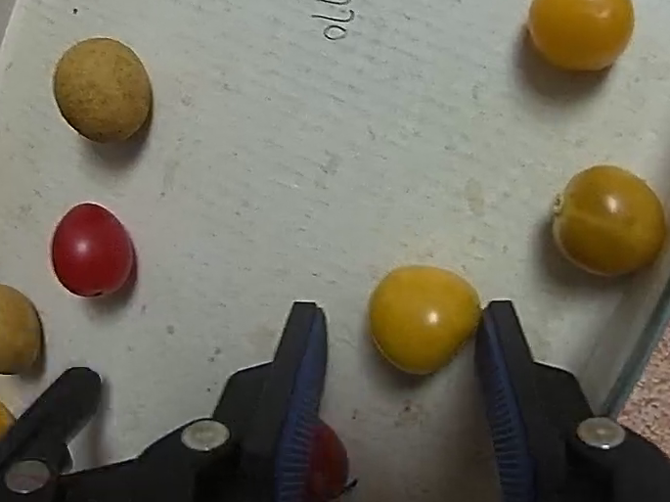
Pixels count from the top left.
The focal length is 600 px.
Prompt: Measure the width of the yellow cherry tomato located at 422,307 from the image. (in m) Round it.
Response: 0.02

Prompt: depth from camera for the yellow cherry tomato located at 422,307
(in m) Round it.
Response: 0.12

Prompt: What distance is the red tomato located at 90,246 from the camera at in m? Round it.
Response: 0.14

